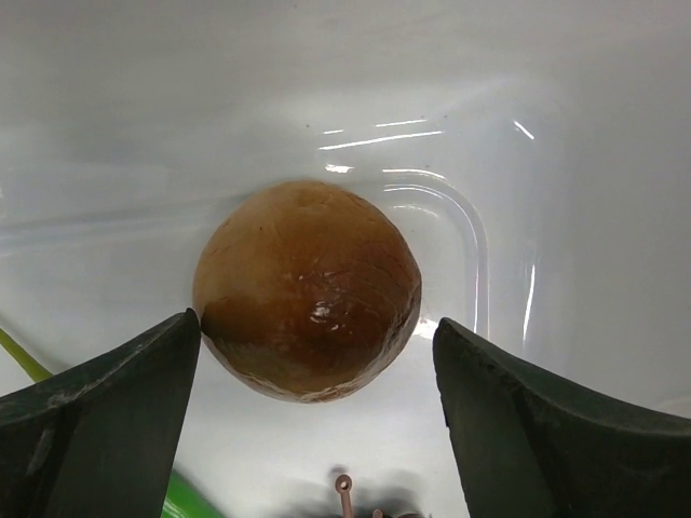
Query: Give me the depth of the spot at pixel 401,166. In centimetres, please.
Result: 15.4
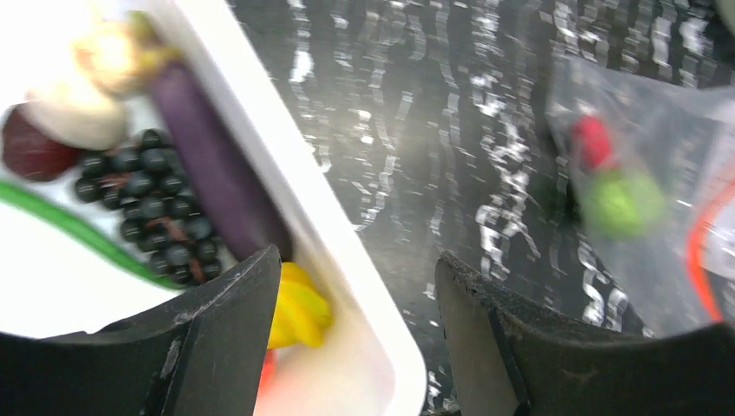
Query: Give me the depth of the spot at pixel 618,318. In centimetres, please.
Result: 45.6
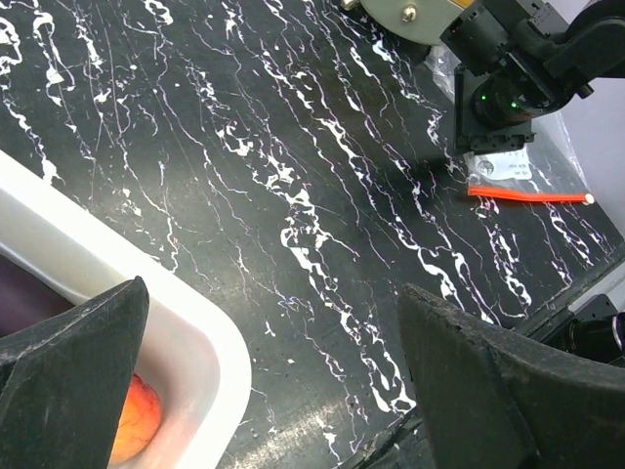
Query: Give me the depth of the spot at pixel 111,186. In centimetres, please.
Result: 37.4
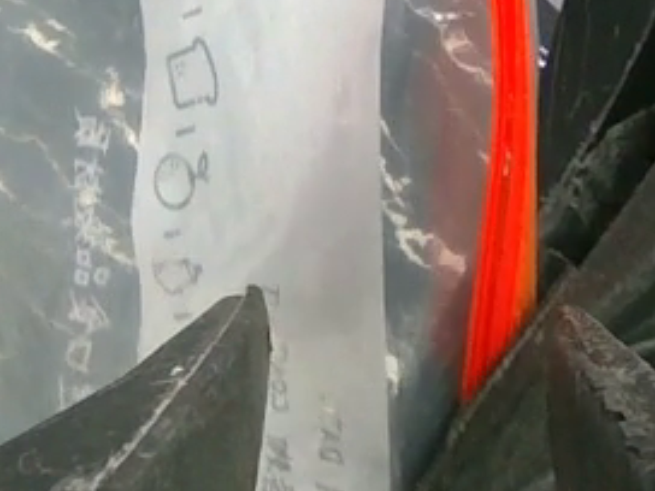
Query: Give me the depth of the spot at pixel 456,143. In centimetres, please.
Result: 16.7
